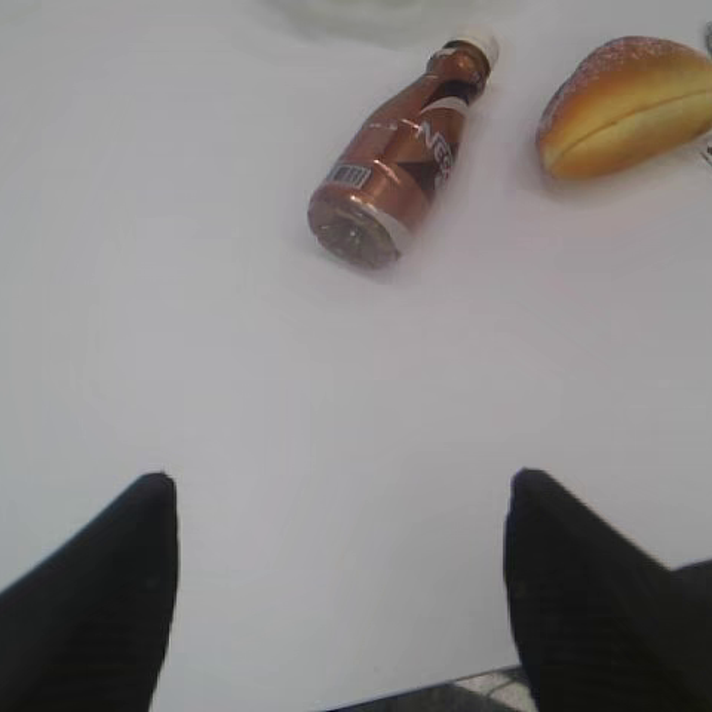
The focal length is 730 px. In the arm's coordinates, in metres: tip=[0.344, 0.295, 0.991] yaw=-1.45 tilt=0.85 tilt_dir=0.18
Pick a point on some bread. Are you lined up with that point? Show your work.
Bread: at (644, 95)
Spot straight below the gripper: (364, 645)
Gap right in the image ≈ 0.151 m
Gap up in the image ≈ 0.264 m
Image right, in the arm's axes = (cos(yaw), sin(yaw)) = (cos(-1.45), sin(-1.45)) = (0.121, -0.993)
Image up, in the arm's axes = (-sin(yaw), cos(yaw)) = (0.993, 0.121)
Move = gap right × image right + gap up × image up = 0.151 × (0.121, -0.993) + 0.264 × (0.993, 0.121) = (0.280, -0.118) m
New position = tip + move = (0.344, 0.295) + (0.280, -0.118) = (0.624, 0.177) m
Length of the move = √(0.280² + (-0.118)²) = 0.304 m
Lined up (within 0.02 m)? 0.304 ≥ 0.02, so no
